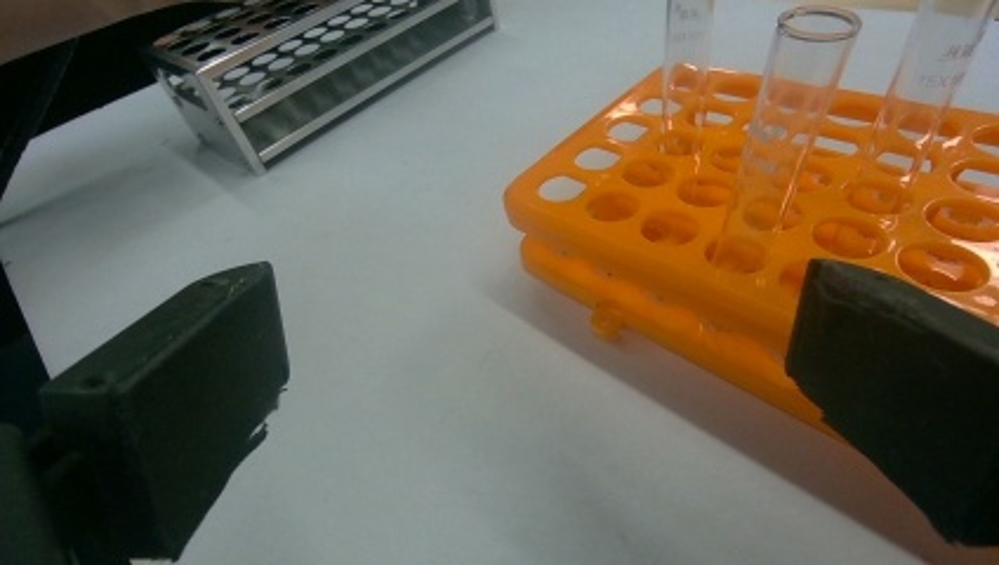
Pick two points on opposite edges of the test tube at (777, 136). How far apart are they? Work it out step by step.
Actual size: about 1.4 cm
Opposite edges: (749, 126), (809, 148)
Size in the image = sqrt((809 - 749)^2 + (148 - 126)^2) = 64 px
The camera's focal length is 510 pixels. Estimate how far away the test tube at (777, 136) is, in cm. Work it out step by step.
Depth = focal length * actual size / size in the image = 510 * 1.4 / 64 = 11.2 cm
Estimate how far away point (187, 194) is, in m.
0.34
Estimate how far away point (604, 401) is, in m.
0.18
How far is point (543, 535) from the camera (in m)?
0.15
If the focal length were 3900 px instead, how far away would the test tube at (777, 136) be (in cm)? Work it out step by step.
Depth = focal length * actual size / size in the image = 3900 * 1.4 / 64 = 85.3 cm
